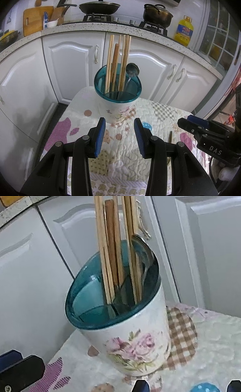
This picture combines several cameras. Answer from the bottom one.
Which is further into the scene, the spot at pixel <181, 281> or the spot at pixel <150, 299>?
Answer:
the spot at pixel <181, 281>
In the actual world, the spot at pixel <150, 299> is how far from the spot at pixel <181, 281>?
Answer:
39.8 cm
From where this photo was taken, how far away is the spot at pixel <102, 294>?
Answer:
31.6 cm
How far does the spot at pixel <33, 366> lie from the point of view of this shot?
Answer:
15.5 cm
